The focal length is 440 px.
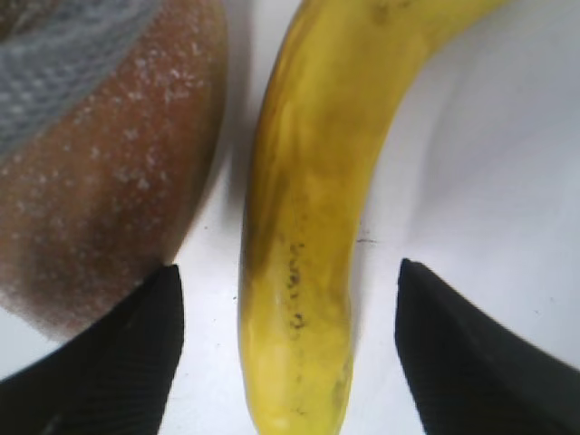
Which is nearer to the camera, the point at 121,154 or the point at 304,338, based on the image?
the point at 121,154

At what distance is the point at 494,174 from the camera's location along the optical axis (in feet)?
0.452

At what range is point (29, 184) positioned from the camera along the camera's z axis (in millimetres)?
90

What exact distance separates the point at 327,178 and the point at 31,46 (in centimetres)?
6.7

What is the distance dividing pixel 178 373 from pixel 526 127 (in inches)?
5.85

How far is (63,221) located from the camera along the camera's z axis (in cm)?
9.3

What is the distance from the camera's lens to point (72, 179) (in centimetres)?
9.1

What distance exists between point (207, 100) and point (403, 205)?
7.2 cm

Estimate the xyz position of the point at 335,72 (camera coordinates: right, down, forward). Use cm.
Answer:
(1.0, -2.9, 10.0)

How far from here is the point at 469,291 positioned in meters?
0.148

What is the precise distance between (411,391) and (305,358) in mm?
28

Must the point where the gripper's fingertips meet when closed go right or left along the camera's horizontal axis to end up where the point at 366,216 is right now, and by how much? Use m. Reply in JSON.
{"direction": "right", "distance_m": 0.026}

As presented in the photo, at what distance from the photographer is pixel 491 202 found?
5.51 inches

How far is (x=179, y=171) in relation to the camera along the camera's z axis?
4.04 inches

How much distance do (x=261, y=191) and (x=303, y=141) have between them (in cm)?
1.7

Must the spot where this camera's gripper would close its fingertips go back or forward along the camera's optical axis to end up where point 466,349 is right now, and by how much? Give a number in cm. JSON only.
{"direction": "back", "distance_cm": 4.2}

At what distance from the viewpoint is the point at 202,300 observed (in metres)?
0.163

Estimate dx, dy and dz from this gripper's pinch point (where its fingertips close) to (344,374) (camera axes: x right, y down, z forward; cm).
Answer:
(1.6, 2.5, 0.8)

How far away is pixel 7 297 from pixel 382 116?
0.315 feet

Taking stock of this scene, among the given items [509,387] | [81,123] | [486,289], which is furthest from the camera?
[486,289]

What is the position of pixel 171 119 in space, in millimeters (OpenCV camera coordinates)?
(-26, -18, 98)

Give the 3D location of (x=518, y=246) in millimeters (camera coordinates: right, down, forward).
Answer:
(72, 15, 142)

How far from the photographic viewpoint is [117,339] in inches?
3.21

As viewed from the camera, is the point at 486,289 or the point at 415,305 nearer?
the point at 415,305

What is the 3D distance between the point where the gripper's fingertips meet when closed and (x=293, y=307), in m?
0.006

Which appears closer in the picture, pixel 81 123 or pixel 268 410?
pixel 81 123

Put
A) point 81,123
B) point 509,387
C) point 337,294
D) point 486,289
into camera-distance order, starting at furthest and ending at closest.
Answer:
point 486,289 → point 337,294 → point 81,123 → point 509,387
